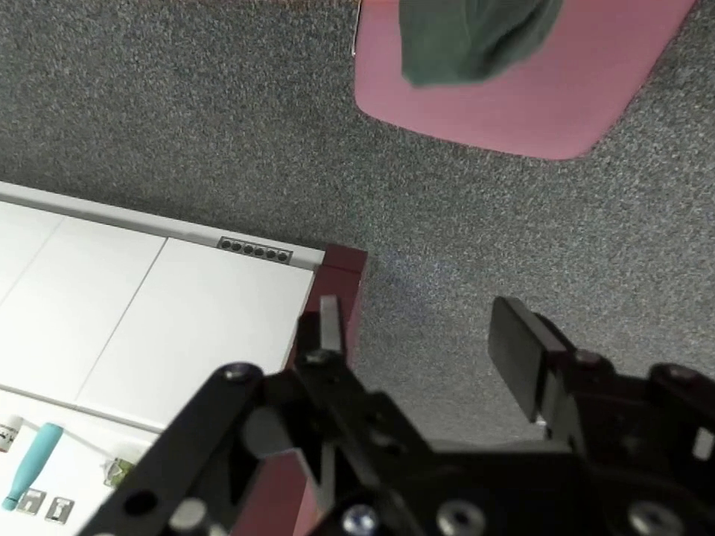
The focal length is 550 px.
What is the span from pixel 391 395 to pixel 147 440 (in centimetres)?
159.3

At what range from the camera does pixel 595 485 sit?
0.087m

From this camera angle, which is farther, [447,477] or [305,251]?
[305,251]

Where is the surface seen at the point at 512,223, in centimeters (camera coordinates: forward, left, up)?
(175.4, -49.3, 14.2)

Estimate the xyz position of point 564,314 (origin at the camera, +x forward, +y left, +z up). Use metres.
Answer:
(2.074, -0.776, -0.176)

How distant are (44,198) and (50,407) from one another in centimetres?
92.9

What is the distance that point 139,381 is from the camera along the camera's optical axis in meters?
1.730

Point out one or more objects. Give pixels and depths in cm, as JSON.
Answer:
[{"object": "white counter", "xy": [79, 427], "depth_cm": 176.0}]

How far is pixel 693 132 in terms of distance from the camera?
1367mm

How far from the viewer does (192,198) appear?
79.48 inches

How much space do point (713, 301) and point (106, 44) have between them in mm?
2071

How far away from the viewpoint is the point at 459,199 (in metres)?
1.717

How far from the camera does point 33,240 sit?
6.586ft

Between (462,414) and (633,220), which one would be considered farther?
(462,414)

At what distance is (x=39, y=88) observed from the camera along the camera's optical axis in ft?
5.713

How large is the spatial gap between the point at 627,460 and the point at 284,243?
6.716 ft

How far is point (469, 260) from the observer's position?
1946 mm
